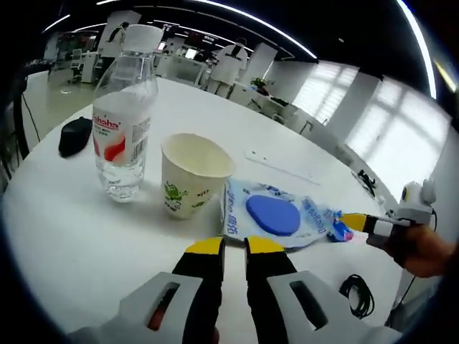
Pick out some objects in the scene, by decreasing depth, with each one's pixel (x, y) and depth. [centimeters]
green potted plant: [259, 83], 319.7 cm
office chair: [288, 111], 297.6 cm
clear plastic ruler: [256, 156], 38.7 cm
blue white plastic packet: [341, 232], 28.3 cm
blue white plastic packet: [317, 222], 24.4 cm
blue oval object: [277, 216], 22.5 cm
white paper cup: [194, 168], 17.3 cm
clear plastic water bottle: [125, 95], 7.8 cm

